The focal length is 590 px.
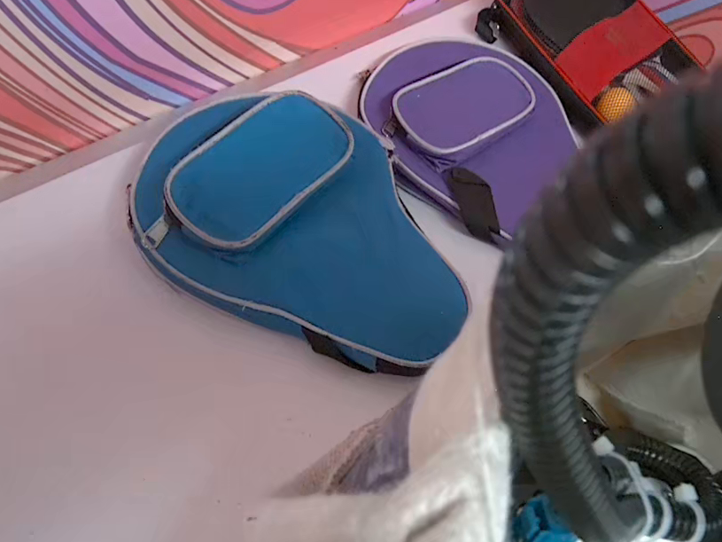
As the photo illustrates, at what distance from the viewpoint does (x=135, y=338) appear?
0.46m

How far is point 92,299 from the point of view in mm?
475

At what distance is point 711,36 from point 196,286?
68.3cm

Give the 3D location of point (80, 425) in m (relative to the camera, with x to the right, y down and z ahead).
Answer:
(-0.180, 0.098, 0.421)

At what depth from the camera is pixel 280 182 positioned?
19.31 inches

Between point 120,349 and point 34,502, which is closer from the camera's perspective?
point 34,502

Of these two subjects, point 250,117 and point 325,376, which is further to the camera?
point 250,117

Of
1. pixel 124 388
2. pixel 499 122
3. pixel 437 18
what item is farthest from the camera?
pixel 437 18

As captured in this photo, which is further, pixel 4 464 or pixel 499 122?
pixel 499 122

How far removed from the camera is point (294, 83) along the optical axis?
0.62 m

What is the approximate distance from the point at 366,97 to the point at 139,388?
1.036 feet

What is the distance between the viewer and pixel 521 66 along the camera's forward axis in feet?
2.06

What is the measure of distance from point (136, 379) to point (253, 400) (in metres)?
0.08

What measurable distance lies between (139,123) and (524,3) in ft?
1.33

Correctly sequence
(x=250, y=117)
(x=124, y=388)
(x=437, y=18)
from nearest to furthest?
(x=124, y=388), (x=250, y=117), (x=437, y=18)

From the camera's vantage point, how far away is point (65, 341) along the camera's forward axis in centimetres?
45.6

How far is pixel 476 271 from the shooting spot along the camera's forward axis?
19.79 inches

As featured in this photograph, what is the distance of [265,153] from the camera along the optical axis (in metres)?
0.50

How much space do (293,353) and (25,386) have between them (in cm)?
17.2

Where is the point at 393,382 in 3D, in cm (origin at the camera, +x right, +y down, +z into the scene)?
(2.6, 7.9, 44.3)

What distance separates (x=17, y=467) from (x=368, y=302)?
0.797ft

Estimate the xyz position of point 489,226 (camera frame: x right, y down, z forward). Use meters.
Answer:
(0.113, -0.035, 0.513)

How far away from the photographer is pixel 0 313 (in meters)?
0.47
